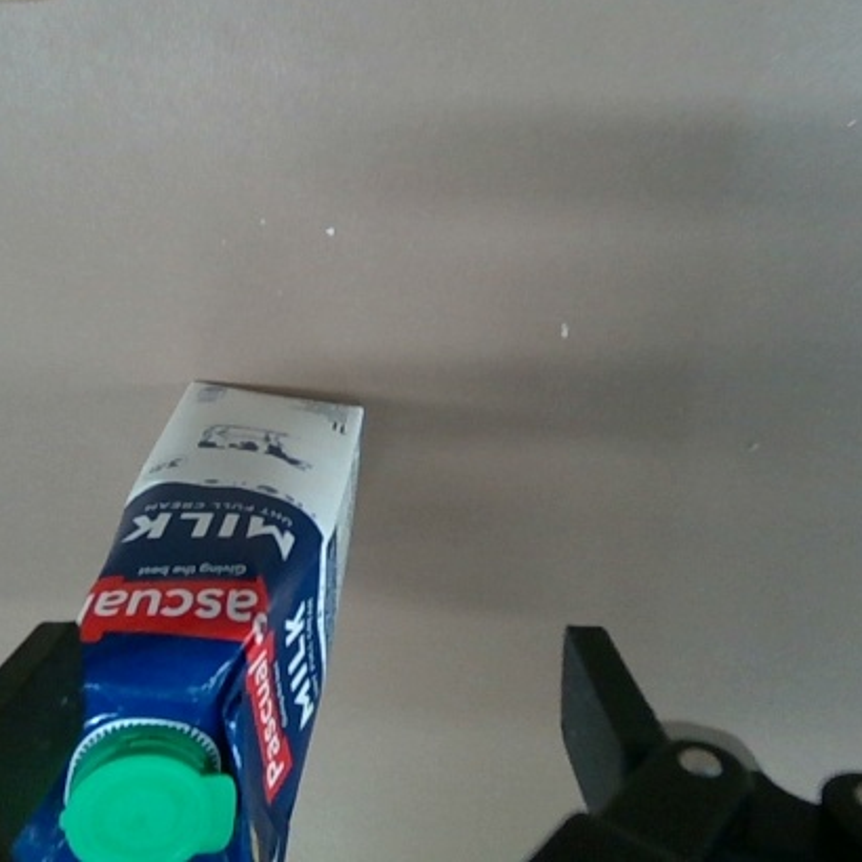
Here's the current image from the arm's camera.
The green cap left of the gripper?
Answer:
Yes
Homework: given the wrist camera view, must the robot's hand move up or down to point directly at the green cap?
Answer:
Down
